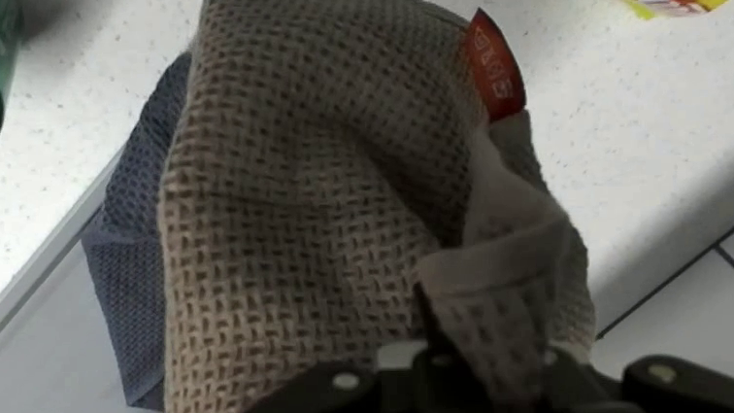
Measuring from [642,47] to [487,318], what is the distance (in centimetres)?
39.7

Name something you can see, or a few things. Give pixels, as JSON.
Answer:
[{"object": "bunched cloth", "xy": [300, 192]}]

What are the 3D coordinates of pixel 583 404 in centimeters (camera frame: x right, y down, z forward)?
(3.2, 3.0, 10.6)

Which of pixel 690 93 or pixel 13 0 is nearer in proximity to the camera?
pixel 13 0

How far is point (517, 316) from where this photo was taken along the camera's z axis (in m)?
0.13

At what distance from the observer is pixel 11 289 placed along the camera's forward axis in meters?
0.42

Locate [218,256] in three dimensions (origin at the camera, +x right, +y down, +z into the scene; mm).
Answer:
(-33, 11, 154)

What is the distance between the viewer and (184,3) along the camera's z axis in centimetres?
37.5

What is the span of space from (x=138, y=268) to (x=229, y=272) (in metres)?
0.32

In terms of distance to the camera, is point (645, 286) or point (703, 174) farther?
point (645, 286)

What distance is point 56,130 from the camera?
1.294 feet

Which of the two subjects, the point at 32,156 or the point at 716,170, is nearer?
the point at 32,156

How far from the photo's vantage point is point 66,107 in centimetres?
38.9

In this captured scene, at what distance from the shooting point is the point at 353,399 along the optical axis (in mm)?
112

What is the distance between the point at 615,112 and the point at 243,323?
0.41 m

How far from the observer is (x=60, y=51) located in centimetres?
37.1

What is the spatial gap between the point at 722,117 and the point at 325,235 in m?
0.45

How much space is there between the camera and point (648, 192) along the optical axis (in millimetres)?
551
